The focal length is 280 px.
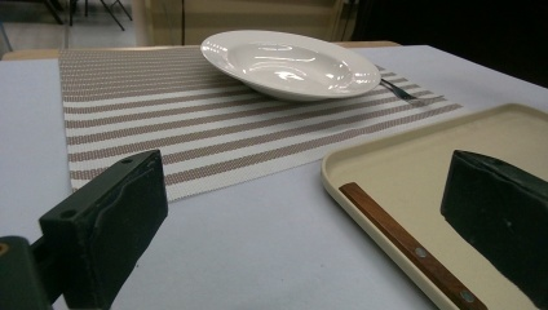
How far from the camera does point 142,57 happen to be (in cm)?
36.4

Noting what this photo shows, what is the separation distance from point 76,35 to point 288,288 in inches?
118.90

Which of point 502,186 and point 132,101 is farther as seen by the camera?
point 132,101

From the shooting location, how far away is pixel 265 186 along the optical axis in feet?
0.66

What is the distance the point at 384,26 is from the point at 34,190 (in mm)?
1646

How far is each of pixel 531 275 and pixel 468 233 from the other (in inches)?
0.70

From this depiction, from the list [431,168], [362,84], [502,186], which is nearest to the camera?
[502,186]

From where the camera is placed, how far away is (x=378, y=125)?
300 millimetres

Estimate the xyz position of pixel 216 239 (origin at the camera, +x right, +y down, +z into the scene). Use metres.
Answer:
(-0.033, 0.049, 0.161)

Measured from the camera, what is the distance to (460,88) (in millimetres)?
450

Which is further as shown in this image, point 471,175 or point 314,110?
point 314,110

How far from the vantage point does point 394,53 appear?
56.8 cm

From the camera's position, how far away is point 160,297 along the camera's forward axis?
0.13 metres

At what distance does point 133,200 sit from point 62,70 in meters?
0.32

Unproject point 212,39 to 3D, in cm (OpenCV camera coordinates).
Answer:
(-7.6, -14.3, 34.6)

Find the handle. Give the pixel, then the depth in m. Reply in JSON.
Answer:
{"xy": [414, 248], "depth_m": 0.159}

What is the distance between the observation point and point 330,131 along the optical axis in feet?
0.91

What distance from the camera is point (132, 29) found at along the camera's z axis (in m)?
2.73
